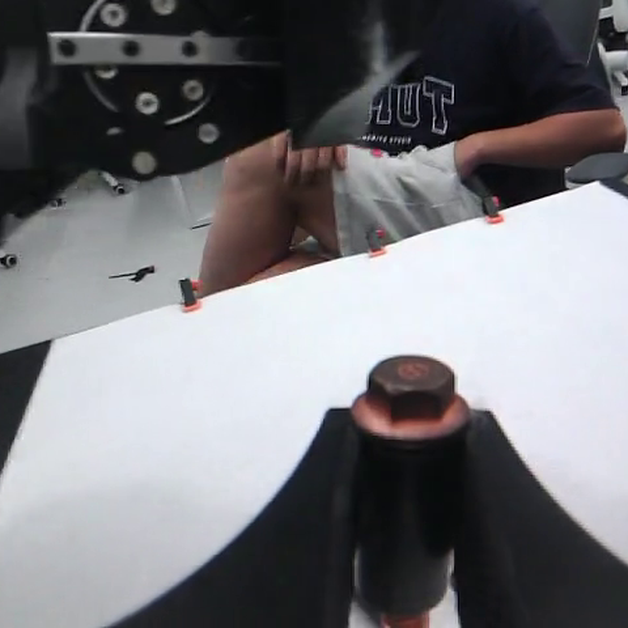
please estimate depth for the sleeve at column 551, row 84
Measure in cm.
91.8 cm
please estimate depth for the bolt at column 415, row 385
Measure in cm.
10.4 cm
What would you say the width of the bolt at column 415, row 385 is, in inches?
0.6 in
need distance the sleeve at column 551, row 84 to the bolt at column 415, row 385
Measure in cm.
89.2 cm
